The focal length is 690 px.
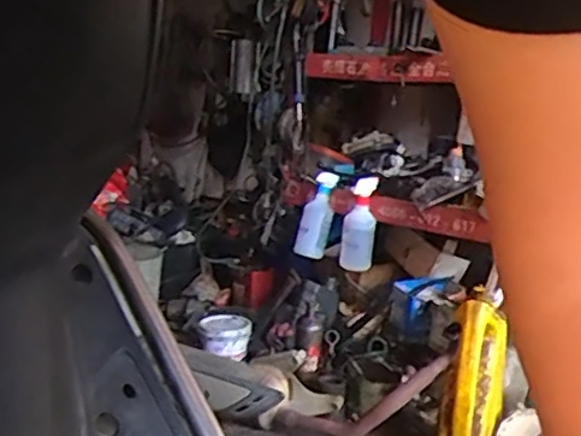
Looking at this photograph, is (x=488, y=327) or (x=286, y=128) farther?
(x=286, y=128)

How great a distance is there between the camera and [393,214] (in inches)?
59.13

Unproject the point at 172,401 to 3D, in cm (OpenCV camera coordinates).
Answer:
(-8.7, 13.6, 51.2)

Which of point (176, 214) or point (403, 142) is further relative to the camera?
point (176, 214)

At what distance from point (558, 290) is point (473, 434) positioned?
1.054 meters

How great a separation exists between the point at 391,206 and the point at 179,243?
0.640 m

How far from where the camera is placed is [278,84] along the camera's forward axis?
169.9cm

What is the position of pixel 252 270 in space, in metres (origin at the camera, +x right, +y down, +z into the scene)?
(-0.099, 0.135, 1.790)

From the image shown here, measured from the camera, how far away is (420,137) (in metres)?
1.763

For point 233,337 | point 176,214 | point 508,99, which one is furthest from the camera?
point 176,214

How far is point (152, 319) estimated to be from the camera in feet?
1.799

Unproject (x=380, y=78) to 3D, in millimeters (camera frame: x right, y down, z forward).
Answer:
(198, -305, 1524)

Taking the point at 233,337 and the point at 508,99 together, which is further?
the point at 233,337

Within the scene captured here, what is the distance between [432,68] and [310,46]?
14.88 inches

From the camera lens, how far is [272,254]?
179.0cm

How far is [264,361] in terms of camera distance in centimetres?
128.6

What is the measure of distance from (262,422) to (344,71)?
0.798 m

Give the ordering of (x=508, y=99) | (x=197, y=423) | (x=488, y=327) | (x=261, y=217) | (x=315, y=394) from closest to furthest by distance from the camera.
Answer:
1. (x=508, y=99)
2. (x=197, y=423)
3. (x=488, y=327)
4. (x=315, y=394)
5. (x=261, y=217)

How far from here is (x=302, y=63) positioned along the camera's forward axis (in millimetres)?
1622

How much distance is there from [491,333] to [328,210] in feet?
1.821

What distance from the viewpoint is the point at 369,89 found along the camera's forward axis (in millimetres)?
1949

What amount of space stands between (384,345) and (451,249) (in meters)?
0.268

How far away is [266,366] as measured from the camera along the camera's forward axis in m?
1.277
